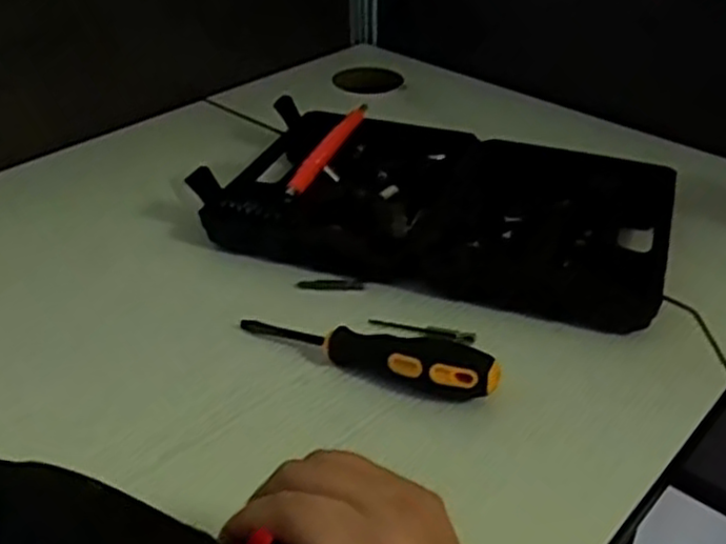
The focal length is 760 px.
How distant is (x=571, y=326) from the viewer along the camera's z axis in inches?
19.95

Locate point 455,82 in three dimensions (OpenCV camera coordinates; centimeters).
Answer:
(10.4, -21.2, 86.2)

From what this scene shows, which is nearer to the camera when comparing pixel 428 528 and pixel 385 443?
pixel 428 528

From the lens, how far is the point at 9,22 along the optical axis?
1042 millimetres

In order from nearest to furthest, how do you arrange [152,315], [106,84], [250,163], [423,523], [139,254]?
[423,523] < [152,315] < [139,254] < [250,163] < [106,84]

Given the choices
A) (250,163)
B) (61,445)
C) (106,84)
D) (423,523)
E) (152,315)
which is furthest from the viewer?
(106,84)

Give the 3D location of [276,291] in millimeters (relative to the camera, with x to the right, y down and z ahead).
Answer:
(-61, 14, 541)

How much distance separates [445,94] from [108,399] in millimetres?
542

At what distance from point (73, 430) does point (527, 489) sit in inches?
10.26

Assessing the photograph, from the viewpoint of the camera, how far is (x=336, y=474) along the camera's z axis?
0.892 ft

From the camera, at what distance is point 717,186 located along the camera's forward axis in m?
0.66

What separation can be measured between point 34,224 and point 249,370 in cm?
26.9

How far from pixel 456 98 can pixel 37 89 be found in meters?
0.60

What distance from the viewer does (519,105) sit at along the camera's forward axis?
81.3cm

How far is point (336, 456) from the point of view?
0.928 feet

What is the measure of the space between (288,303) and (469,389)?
15.2 cm

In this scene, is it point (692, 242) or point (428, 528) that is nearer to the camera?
point (428, 528)

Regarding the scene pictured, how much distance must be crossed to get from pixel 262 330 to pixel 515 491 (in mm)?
192

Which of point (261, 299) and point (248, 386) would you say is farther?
point (261, 299)

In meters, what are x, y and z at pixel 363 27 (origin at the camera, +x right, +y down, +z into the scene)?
(0.001, -0.306, 0.978)

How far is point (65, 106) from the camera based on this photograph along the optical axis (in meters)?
1.12

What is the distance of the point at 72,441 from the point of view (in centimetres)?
43.5

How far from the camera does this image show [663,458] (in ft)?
1.42
